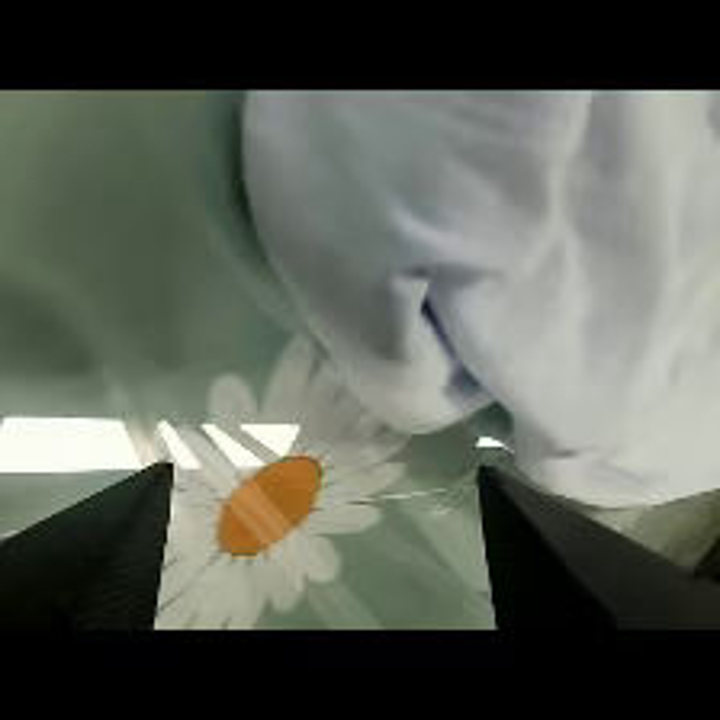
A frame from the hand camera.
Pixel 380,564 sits 31 centimetres from the camera.
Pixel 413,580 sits 33 centimetres from the camera.
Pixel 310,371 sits 22 centimetres from the camera.
